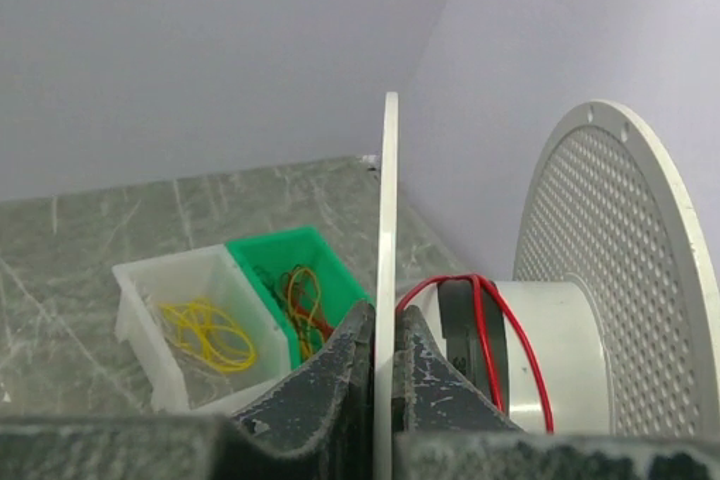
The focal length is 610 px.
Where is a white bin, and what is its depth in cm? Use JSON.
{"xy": [165, 280], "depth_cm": 64.0}
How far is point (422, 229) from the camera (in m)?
0.99
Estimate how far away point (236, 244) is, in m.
0.68
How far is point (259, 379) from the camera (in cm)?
62.8
